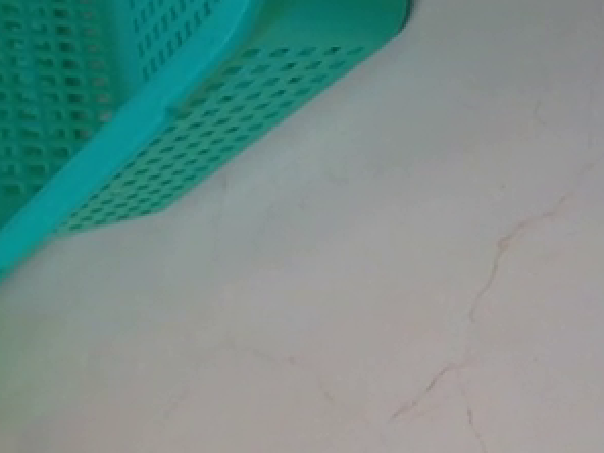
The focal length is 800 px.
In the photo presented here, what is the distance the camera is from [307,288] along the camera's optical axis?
1.140 feet

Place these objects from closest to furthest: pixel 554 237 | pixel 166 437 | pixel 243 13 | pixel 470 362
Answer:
pixel 243 13
pixel 554 237
pixel 470 362
pixel 166 437

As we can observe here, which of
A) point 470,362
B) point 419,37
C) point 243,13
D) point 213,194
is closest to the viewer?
point 243,13

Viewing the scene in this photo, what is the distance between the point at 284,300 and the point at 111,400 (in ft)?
0.567

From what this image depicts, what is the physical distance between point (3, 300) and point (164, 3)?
283 mm

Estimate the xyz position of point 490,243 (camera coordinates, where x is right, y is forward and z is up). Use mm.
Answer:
(65, 278, -6)

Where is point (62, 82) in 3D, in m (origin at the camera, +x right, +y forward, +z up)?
(-0.129, 0.442, 0.077)

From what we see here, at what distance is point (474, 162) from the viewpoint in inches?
11.22

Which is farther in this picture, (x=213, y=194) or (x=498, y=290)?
(x=213, y=194)

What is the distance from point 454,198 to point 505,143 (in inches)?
1.09

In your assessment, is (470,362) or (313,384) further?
(313,384)

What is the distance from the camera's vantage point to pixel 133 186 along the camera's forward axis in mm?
354

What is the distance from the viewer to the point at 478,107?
11.21 inches

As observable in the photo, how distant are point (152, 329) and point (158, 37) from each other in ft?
0.515

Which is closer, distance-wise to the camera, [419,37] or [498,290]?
[498,290]

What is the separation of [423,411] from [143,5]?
27.6 cm

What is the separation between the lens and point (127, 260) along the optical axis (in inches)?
18.23

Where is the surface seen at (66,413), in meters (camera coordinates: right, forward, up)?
(-0.154, 0.518, -0.123)

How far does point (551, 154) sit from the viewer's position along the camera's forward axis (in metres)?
0.262

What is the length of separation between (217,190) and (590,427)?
0.218 metres

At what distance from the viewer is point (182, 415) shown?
415 mm

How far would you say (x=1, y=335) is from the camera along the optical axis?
1.963 feet

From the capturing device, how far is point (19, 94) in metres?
0.431
